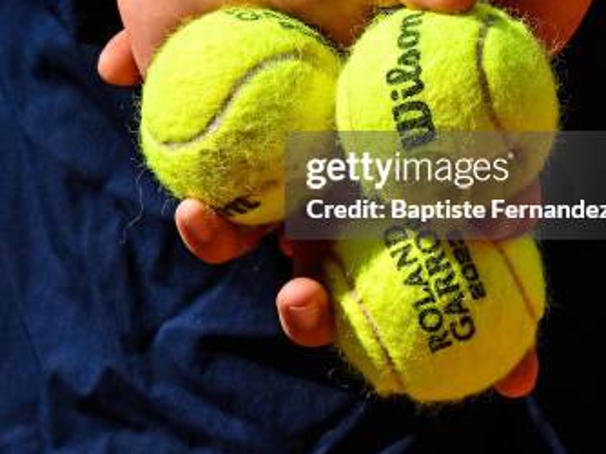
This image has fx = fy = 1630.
> Looking at the picture, what's the actual width of the tennis ball at (x=434, y=309)? In inches, please.
About 2.6 inches
> i need the depth for the tennis ball at (x=434, y=309)
In inches, please.
About 19.9 inches
